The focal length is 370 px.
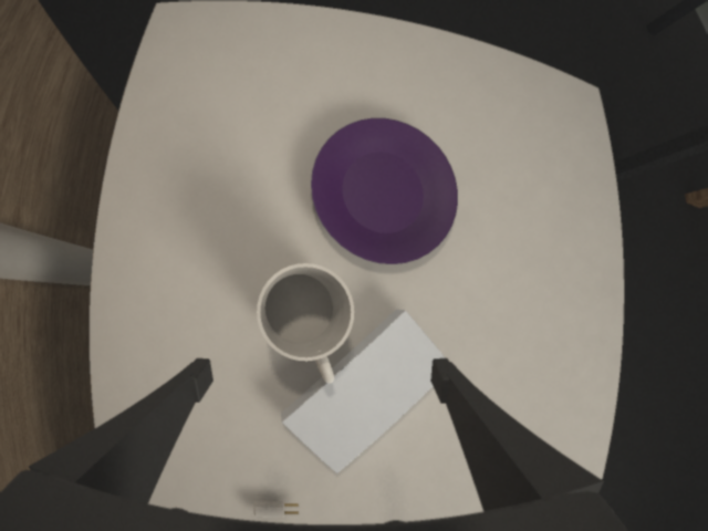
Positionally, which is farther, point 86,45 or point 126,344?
point 86,45

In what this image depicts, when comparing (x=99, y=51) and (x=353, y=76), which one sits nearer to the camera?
(x=353, y=76)

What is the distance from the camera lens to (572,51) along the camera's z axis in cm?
147.5

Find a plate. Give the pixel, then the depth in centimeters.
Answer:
(384, 190), 45.9 centimeters

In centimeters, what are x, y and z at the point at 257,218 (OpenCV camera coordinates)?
(-11.7, -5.7, 42.7)

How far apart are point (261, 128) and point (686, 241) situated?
2420 millimetres

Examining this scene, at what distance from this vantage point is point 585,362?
51.4 centimetres

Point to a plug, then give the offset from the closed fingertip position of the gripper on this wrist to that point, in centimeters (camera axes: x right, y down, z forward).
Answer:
[272,508], offset (-8.8, 26.2, 24.3)

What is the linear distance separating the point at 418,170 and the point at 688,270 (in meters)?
2.23

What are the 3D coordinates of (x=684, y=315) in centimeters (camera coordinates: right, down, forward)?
(194.2, 29.6, 151.5)

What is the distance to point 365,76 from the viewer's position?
473 mm

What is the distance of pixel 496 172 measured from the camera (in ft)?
1.65

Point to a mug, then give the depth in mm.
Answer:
[305, 314], 426 mm

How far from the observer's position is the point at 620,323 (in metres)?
0.54

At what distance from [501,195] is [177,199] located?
444 mm

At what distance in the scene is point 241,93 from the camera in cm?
43.5

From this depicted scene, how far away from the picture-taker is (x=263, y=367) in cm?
41.4

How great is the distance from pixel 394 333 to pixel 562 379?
31.9 cm

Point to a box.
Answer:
[364, 392]

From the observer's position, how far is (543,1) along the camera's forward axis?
148.2cm

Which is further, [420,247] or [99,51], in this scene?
[99,51]
